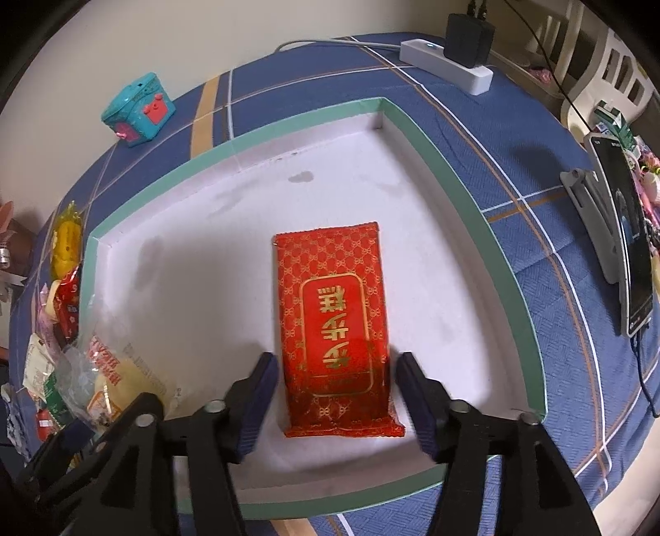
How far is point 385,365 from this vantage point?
0.119 m

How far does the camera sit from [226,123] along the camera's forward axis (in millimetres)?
203

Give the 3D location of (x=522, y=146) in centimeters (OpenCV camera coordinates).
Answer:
(18.0, -13.7, 16.2)

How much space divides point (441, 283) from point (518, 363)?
6.5cm

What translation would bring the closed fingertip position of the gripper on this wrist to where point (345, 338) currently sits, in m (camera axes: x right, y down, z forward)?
(0.005, -0.012, -0.006)

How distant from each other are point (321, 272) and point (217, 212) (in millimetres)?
99

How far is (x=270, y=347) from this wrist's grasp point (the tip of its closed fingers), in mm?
37

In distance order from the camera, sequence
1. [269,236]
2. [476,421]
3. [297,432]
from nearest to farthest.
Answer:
[476,421]
[297,432]
[269,236]

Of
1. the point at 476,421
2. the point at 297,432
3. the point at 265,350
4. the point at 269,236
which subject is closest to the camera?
the point at 476,421

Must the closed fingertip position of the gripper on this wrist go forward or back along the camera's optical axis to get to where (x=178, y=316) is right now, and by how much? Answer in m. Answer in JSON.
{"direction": "forward", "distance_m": 0.021}

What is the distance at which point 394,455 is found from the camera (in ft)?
0.370

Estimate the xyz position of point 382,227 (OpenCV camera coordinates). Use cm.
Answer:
(3.0, -3.8, 15.0)

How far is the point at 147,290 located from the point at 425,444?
205mm

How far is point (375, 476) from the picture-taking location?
107mm

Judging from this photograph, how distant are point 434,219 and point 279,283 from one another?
10.3 centimetres

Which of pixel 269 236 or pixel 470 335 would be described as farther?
pixel 269 236

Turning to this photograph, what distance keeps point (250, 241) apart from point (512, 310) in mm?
161

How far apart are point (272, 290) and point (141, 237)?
0.146 meters

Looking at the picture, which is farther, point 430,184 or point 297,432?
point 430,184

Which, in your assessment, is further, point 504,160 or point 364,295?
point 504,160

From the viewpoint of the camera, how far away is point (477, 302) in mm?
130

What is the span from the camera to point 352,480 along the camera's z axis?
10.8 cm

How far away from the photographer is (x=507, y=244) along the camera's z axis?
0.138 m

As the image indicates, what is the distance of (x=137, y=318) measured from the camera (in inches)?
6.09

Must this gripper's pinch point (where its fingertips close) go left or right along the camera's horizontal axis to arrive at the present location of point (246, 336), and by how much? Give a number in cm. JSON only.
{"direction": "left", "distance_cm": 5.2}

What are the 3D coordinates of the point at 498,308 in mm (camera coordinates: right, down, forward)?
(90, 10, 118)

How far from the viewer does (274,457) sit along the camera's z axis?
0.390 feet
